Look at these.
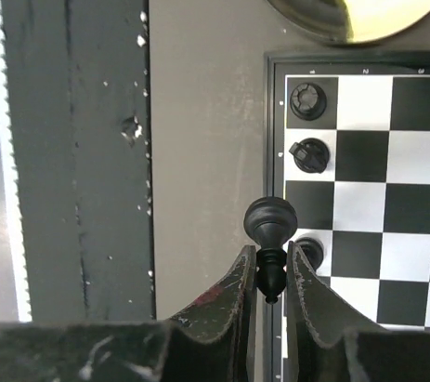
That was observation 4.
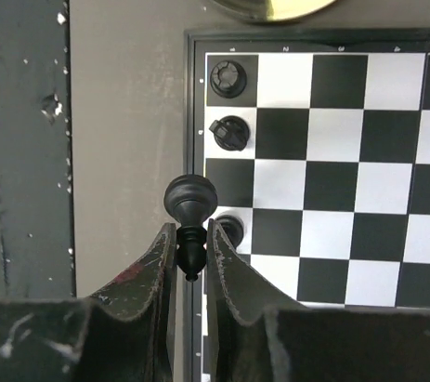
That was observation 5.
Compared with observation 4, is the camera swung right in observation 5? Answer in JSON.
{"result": "yes"}
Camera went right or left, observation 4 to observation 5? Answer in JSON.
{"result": "right"}
